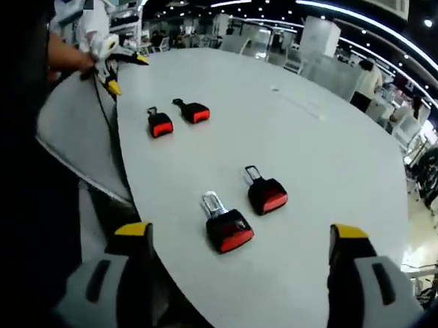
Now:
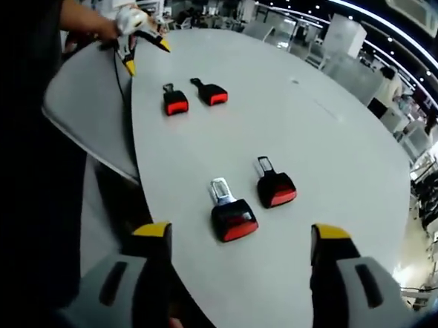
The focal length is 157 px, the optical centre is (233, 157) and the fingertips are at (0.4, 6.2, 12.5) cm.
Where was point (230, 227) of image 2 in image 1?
[226, 237]
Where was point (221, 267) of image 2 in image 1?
[223, 277]
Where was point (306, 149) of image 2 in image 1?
[291, 154]
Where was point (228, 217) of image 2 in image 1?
[222, 228]
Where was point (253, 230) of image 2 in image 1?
[249, 238]
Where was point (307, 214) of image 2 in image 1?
[302, 216]
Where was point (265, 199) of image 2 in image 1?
[257, 206]
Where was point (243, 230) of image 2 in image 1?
[239, 239]
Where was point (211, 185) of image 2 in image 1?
[202, 199]
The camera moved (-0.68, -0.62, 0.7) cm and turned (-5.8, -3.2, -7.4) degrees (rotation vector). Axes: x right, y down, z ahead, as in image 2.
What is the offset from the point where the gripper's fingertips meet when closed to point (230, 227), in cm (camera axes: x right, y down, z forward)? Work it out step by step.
Same point in image 1: (226, 237)
Lens distortion: too large to triangulate
Estimated depth ≈ 17.5 cm
Right of the camera ≈ -0.4 cm
Down from the camera ≈ 8.4 cm
From the fingertips = (right, down, depth) − fingertips = (-0.4, 8.4, 17.5) − (0.4, 6.2, 12.5) = (-0.8, 2.2, 5.0) cm
If I closed now, would that point be between the fingertips? no
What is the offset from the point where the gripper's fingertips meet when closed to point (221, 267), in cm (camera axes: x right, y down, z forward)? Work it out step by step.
Same point in image 1: (223, 277)
Lens distortion: too large to triangulate
Estimated depth ≈ 16.0 cm
Right of the camera ≈ -1.5 cm
Down from the camera ≈ 13.7 cm
From the fingertips = (right, down, depth) − fingertips = (-1.5, 13.7, 16.0) − (0.4, 6.2, 12.5) = (-1.9, 7.5, 3.5) cm
If I closed now, would that point be between the fingertips? no
